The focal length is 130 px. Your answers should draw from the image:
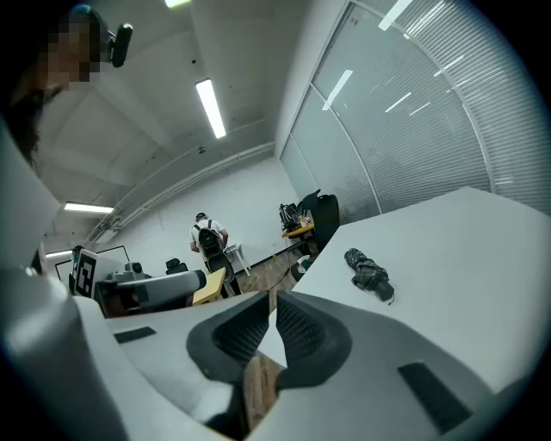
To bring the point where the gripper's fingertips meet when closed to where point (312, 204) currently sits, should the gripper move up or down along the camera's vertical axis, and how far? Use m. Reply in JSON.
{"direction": "up", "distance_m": 0.235}

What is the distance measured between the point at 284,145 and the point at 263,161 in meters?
0.958

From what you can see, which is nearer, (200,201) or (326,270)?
(326,270)

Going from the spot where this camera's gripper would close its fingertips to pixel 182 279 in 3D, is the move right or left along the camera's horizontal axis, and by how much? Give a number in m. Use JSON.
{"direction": "left", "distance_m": 0.095}

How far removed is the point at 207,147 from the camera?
8.987 ft

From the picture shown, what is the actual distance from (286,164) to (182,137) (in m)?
2.573

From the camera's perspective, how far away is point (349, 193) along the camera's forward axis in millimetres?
1555

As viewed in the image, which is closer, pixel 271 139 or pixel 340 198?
pixel 340 198

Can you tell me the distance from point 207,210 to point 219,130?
1974 millimetres

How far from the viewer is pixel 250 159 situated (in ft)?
10.929

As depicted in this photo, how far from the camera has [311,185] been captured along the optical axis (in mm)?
2400

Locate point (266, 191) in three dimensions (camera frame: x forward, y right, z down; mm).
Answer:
(3329, -258, -840)

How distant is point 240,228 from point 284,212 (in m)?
1.651

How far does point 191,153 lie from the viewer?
2696mm

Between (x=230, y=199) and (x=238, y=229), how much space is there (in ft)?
2.662

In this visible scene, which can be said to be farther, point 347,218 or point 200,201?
point 200,201

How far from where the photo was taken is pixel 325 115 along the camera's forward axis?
1.247 metres

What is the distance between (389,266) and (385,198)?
1.116m

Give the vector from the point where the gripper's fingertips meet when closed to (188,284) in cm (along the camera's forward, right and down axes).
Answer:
(1.3, -8.9, 1.3)

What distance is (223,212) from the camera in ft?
10.478

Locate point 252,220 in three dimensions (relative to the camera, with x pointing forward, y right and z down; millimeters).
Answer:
(3274, -602, -75)

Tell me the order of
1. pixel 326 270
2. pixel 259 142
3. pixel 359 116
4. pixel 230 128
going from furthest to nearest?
pixel 259 142 > pixel 230 128 > pixel 359 116 > pixel 326 270

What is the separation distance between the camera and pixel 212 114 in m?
1.463

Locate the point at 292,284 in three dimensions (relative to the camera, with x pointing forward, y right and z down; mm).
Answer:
(1769, 228, 873)

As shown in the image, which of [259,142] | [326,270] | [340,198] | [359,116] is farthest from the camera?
[259,142]

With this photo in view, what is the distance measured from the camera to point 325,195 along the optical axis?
1.144m

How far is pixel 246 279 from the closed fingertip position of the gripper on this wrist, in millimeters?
2861
